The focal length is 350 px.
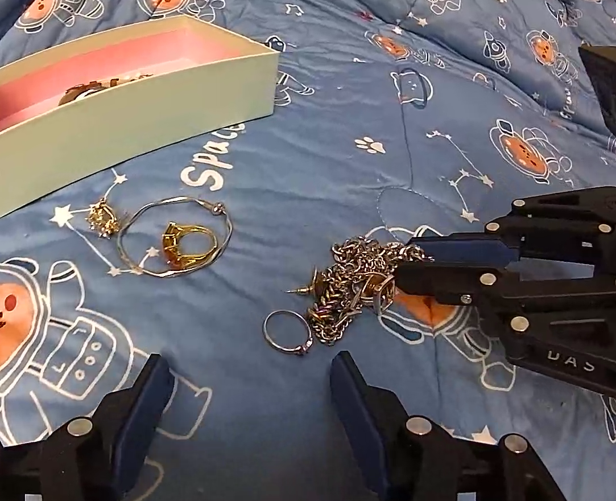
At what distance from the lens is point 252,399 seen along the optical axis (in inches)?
4.28

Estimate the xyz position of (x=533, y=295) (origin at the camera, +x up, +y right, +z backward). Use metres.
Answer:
(-0.015, 0.087, -0.112)

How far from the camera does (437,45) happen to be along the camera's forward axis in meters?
0.437

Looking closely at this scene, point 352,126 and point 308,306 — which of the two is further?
point 352,126

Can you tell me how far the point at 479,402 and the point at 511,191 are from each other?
182 millimetres

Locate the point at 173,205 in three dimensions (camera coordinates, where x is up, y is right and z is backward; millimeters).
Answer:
(23, -66, -163)

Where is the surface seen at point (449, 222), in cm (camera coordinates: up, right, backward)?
(1.8, 8.8, -20.2)

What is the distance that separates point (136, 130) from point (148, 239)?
0.072 m

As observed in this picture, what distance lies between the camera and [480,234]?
0.158 meters

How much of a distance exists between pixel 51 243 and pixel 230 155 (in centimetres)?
11.1

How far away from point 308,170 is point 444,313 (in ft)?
0.359

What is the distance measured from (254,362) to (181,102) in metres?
0.150

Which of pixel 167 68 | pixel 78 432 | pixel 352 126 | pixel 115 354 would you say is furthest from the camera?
pixel 167 68

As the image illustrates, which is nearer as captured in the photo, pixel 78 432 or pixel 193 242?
pixel 78 432

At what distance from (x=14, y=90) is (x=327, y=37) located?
0.349m

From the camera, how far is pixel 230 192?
175 mm

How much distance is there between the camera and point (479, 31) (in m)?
0.405

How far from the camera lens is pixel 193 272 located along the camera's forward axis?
0.460ft

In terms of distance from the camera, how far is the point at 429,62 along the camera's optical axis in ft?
1.365

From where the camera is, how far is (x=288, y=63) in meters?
0.311

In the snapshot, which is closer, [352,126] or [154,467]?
[154,467]

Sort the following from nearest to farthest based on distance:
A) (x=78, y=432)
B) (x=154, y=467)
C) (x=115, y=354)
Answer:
1. (x=78, y=432)
2. (x=154, y=467)
3. (x=115, y=354)

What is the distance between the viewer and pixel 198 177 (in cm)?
17.8
